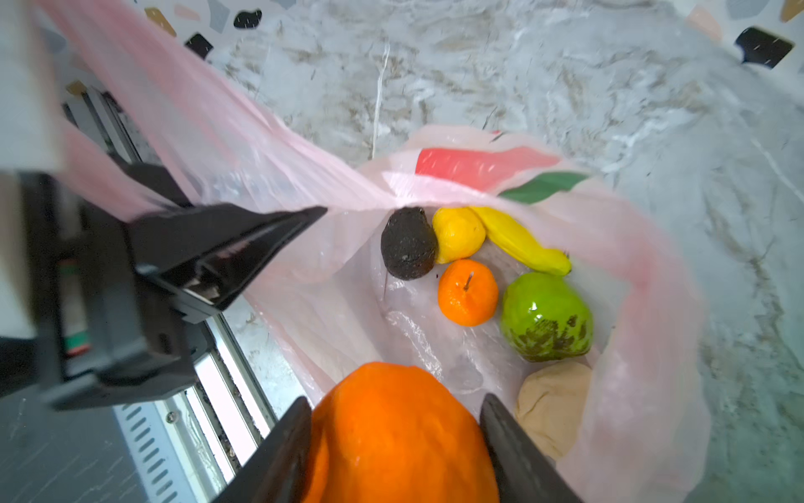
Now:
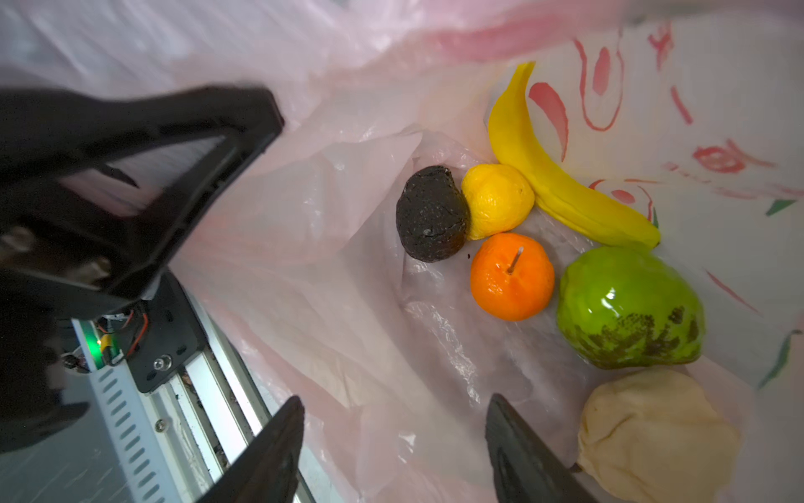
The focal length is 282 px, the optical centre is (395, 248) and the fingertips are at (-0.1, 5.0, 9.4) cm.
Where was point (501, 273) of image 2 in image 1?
[459, 290]
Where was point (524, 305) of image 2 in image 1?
[475, 314]
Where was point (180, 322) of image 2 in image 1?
[192, 328]
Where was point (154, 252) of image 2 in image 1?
[243, 281]
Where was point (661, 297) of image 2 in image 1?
[563, 309]
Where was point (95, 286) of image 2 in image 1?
[211, 302]
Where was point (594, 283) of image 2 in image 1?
[523, 298]
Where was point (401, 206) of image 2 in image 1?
[385, 237]
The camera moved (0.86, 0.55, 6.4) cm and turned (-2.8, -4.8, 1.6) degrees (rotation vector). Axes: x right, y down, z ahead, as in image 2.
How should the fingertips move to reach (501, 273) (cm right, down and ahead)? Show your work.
Match in image 1: (459, 290)
Lens distortion: small
Corrected for the turn = (459, 290) rotated by (2.8, 4.8, -1.6) degrees = (485, 275)
Shift in x = 485 − 501 = -16 px
Pixels from centre = 485 − 395 = 90 px
Depth = (focal length × move right − pixels from centre × move ahead) ÷ shift = (282 × 0.86 − 90 × 6.4) ÷ (-16) = (242.52 − 576) ÷ (-16) = -333.48 ÷ (-16) = 20.8 cm
Right of the camera = (x − centre x) × depth ÷ focal length = (501 − 395) × 20.8 ÷ 282 = 7.8 cm
Down from the camera = (y − centre y) × depth ÷ focal length = (273 − 248) × 20.8 ÷ 282 = 1.8 cm
Offset = (right, down, depth) − fingertips = (7.8, 1.8, 20.8) − (-0.1, 5.0, 9.4) = (7.9, -3.2, 11.4) cm
Between the fingers? no
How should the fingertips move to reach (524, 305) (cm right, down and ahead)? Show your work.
Match in image 1: (475, 314)
Lens distortion: small
Corrected for the turn = (475, 314) rotated by (2.8, 4.8, -1.6) degrees = (502, 299)
Shift in x = 502 − 524 = -22 px
Pixels from centre = 502 − 395 = 107 px
Depth = (focal length × move right − pixels from centre × move ahead) ÷ shift = (282 × 0.86 − 107 × 6.4) ÷ (-22) = (242.52 − 684.8) ÷ (-22) = -442.28 ÷ (-22) = 20.1 cm
Right of the camera ≈ 9.2 cm
Down from the camera ≈ 3.8 cm
Offset = (right, down, depth) − fingertips = (9.2, 3.8, 20.1) − (-0.1, 5.0, 9.4) = (9.3, -1.2, 10.7) cm
Between the fingers? no
